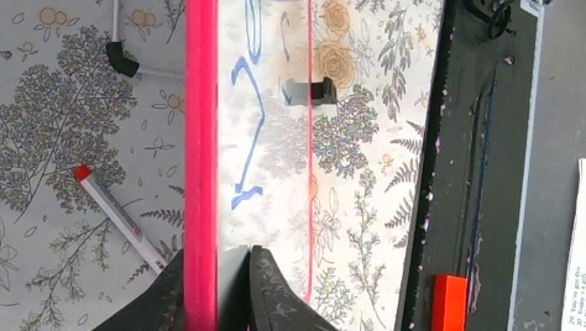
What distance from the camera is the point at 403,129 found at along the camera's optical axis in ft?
1.58

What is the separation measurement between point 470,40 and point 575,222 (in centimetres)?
23.3

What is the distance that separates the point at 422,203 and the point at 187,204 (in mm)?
412

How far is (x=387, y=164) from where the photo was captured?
18.30 inches

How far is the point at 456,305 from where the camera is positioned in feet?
1.54

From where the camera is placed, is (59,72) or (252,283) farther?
(59,72)

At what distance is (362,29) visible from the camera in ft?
1.54

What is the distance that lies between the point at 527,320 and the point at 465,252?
0.11m

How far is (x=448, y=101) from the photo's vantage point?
0.52 metres

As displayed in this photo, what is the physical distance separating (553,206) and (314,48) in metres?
0.32

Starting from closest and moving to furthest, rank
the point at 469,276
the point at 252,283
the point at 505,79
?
the point at 252,283, the point at 469,276, the point at 505,79

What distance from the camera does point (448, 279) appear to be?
1.539 ft

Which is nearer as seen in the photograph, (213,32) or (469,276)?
(213,32)

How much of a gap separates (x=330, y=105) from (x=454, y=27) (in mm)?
173

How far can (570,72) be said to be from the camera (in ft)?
2.08

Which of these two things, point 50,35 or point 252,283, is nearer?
point 252,283

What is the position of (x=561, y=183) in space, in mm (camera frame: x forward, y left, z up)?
(601, -283, -20)

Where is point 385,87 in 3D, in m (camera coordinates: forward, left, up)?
(0.475, -0.077, 0.067)

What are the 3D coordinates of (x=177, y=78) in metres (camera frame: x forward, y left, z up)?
(0.366, 0.081, 0.060)

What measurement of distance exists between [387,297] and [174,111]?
0.23 m

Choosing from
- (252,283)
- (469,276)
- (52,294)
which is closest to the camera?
(252,283)

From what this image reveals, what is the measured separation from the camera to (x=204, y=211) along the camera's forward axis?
0.317 feet

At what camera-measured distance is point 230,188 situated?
0.361ft
